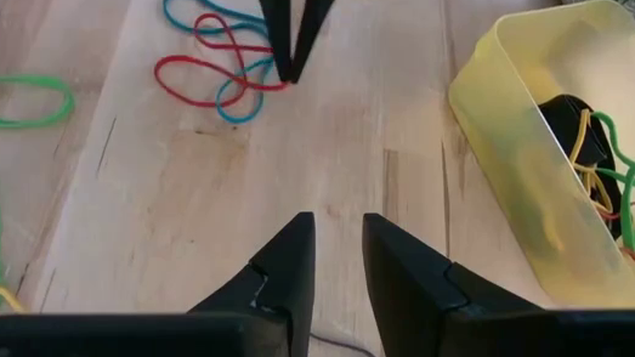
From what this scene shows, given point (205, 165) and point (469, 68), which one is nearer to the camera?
point (205, 165)

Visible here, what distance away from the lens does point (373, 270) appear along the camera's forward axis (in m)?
0.098

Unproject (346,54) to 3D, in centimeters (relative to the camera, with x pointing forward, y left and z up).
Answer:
(28.1, -2.1, 8.9)

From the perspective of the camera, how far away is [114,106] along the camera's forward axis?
0.224 meters

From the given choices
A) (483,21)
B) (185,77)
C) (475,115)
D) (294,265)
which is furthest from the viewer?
(483,21)

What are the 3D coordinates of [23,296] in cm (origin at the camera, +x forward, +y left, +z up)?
(18.4, 13.9, -5.6)

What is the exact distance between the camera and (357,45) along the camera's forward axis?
28.6cm

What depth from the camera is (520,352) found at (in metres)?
0.046

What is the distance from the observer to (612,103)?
0.298 meters

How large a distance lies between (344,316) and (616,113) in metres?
0.256

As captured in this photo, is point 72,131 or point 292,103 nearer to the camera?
point 72,131

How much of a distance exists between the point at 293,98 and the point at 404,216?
0.341 feet

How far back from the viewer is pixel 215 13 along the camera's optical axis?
26.3 centimetres

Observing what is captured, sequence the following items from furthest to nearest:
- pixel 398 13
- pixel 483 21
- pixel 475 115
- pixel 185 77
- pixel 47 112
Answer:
pixel 483 21, pixel 398 13, pixel 475 115, pixel 185 77, pixel 47 112

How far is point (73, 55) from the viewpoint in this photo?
227mm

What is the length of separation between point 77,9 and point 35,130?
84 mm

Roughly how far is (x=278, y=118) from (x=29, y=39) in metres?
0.153

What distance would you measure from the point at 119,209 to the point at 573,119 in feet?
0.976

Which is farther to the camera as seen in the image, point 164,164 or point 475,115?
point 475,115

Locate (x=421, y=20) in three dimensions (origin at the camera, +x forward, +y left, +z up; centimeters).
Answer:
(31.2, -8.3, 12.6)

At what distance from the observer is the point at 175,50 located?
0.246m

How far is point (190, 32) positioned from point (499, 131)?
20.9 cm

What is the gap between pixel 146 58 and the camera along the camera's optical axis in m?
0.239
